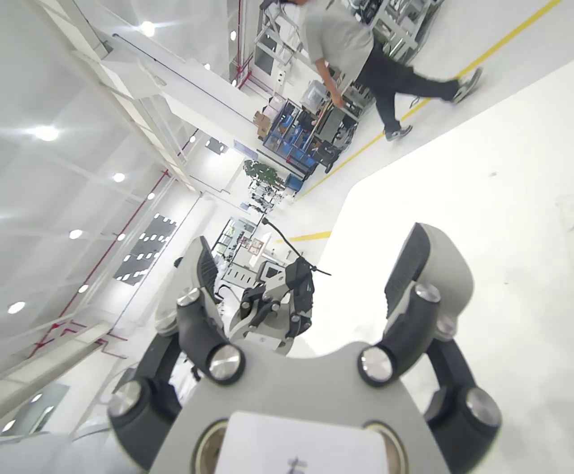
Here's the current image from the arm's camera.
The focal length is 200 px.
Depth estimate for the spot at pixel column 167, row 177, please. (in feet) 22.3
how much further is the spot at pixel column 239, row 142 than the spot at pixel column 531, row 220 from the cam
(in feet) 15.8
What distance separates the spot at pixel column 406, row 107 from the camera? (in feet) 8.4
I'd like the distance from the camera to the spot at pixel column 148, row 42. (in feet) 13.3
